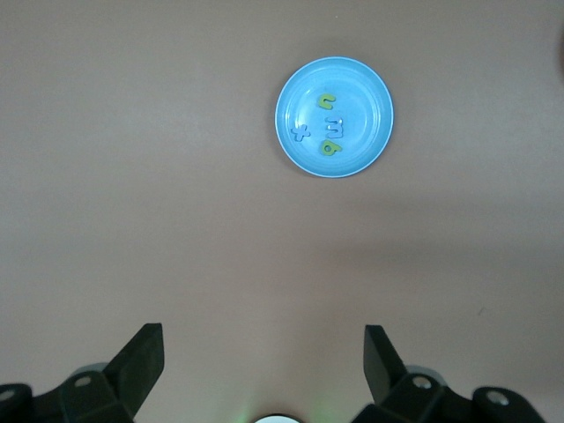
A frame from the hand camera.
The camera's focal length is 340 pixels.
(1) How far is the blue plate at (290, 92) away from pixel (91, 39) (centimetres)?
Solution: about 36.4 centimetres
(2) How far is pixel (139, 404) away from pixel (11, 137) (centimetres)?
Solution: about 70.8 centimetres
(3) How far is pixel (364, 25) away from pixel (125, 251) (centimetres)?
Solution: about 59.8 centimetres
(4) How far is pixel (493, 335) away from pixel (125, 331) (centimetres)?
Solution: about 73.0 centimetres
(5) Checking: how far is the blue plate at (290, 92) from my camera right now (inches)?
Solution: about 23.0 inches
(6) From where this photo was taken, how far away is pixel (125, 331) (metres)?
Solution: about 0.690 metres
